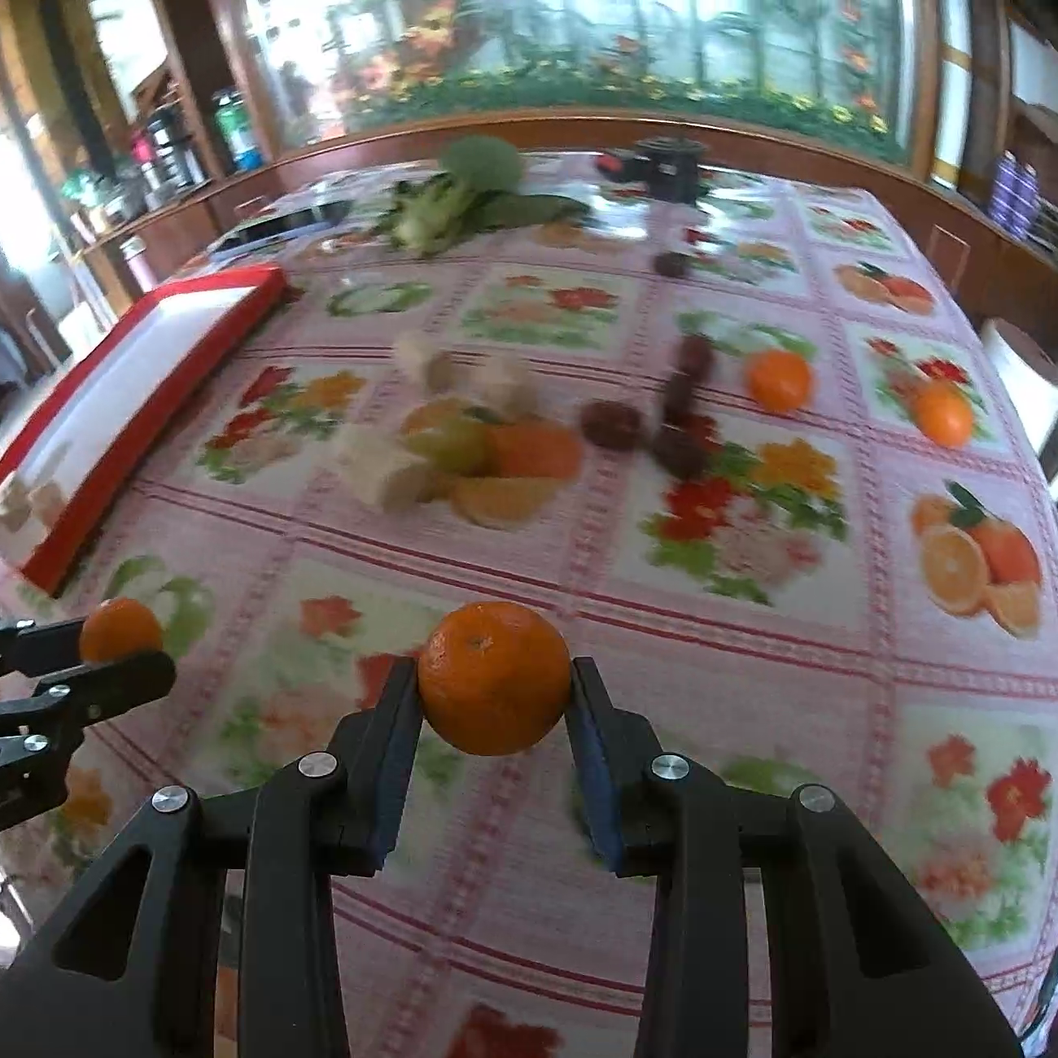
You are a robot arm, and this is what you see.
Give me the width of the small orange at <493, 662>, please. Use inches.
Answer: 1.3 in
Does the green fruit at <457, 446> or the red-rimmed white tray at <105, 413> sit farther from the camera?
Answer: the red-rimmed white tray
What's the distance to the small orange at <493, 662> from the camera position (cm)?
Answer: 10.0 cm
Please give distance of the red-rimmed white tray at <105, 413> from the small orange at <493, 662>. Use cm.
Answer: 39.6 cm
